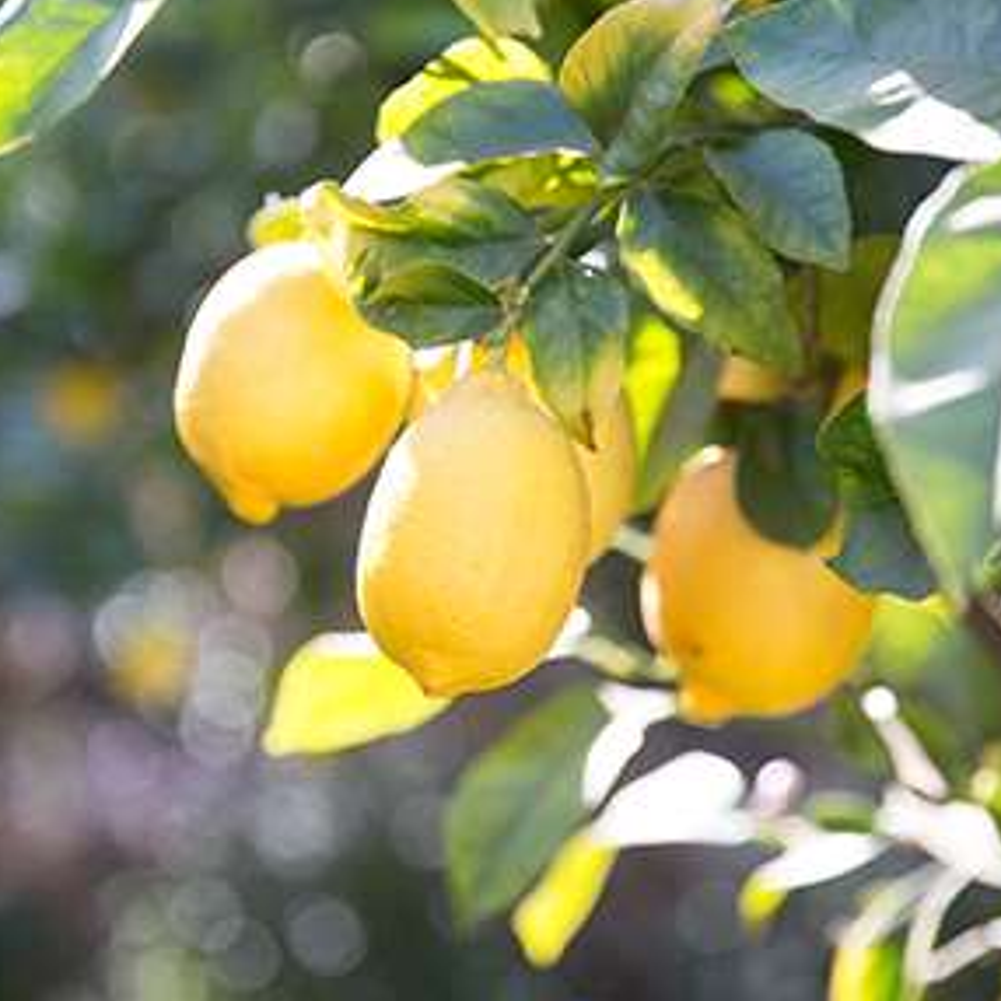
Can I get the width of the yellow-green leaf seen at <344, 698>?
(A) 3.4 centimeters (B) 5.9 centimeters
A
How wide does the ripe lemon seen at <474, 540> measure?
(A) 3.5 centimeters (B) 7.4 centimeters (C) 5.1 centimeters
C
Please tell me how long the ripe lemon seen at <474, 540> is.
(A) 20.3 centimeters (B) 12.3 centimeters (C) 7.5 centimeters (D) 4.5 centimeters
C
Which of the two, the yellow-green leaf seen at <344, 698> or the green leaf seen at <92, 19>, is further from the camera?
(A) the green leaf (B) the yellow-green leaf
B
